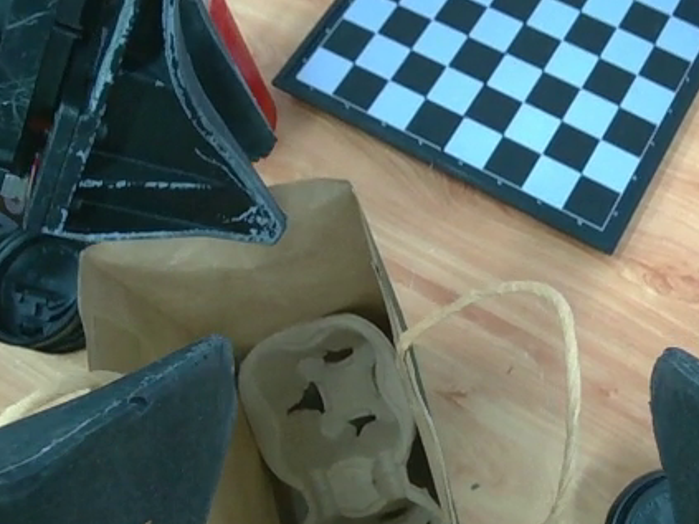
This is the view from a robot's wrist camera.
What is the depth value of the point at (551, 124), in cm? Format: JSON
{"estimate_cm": 56.3}
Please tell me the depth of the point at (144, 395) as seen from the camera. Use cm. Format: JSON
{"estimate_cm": 11.6}
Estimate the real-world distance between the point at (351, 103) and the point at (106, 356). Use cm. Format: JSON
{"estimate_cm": 36.1}
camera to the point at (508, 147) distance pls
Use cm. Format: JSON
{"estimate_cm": 56.2}
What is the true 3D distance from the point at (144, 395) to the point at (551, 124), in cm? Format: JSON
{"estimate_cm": 50.6}
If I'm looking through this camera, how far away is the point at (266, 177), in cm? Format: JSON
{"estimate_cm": 61.0}
